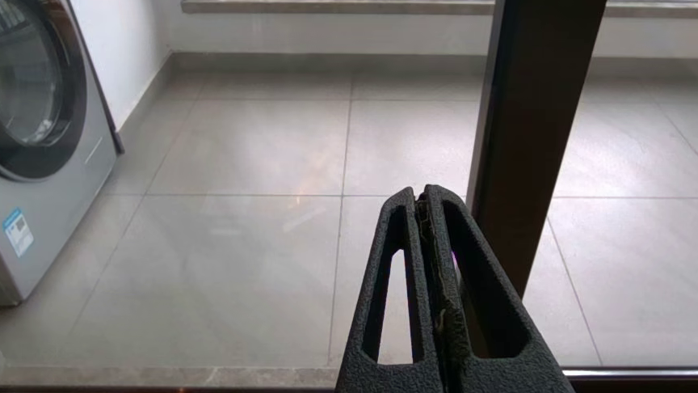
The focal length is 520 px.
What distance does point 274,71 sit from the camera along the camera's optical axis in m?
2.28

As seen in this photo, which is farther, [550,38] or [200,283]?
[200,283]

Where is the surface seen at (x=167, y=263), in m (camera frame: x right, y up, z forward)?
(-0.490, -0.182, 1.434)

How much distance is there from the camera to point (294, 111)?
2063mm

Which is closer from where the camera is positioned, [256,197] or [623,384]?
[623,384]

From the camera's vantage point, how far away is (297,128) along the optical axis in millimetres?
1976

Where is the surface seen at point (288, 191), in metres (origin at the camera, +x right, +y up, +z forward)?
(-0.195, 0.016, 1.704)

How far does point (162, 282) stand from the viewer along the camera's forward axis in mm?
1380

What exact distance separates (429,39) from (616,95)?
833 mm

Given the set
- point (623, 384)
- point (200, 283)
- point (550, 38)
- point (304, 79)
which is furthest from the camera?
point (304, 79)

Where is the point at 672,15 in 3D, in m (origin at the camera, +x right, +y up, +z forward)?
(1.355, 0.758, 2.124)

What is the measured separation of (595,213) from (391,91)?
973 mm

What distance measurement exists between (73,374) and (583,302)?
1224mm

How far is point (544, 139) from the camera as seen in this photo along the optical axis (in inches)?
21.37

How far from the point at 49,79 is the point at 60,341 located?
64.0cm

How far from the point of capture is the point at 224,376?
112.8cm

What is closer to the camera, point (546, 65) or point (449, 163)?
point (546, 65)

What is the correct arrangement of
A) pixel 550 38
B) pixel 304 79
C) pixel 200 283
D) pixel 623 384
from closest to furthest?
pixel 550 38 < pixel 623 384 < pixel 200 283 < pixel 304 79

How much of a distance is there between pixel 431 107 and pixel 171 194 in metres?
1.04

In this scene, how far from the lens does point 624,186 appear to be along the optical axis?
5.541ft

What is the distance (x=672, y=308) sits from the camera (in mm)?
1314

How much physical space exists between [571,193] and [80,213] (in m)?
1.50

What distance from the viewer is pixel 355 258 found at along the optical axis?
4.782 feet
